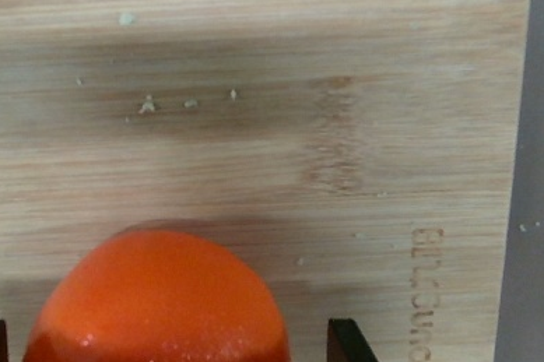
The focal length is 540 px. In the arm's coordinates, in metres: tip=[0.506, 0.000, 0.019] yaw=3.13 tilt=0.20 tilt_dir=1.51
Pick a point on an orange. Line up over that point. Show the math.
Orange: at (157, 344)
Where the gripper would land: (171, 307)
Error right in the image ≈ 0.001 m
Error up in the image ≈ 0.024 m (measured parallel to the ground, though from here the point appears below the landing spot)
Image right, in the arm's axes = (cos(yaw), sin(yaw)) = (cos(3.13), sin(3.13)) = (-1.000, 0.012)
Image up, in the arm's axes = (-sin(yaw), cos(yaw)) = (-0.012, -1.000)
Move = error right × image right + error up × image up = 0.001 × (-1.000, 0.012) + 0.024 × (-0.012, -1.000) = (-0.001, -0.024) m
Target = tip + move = (0.506, 0.000) + (-0.001, -0.024) = (0.505, -0.024) m
Distance to move = √((-0.001)² + (-0.024)²) = 0.024 m
Lined up before the move (within 0.02 m)? 0.024 ≥ 0.02, so no
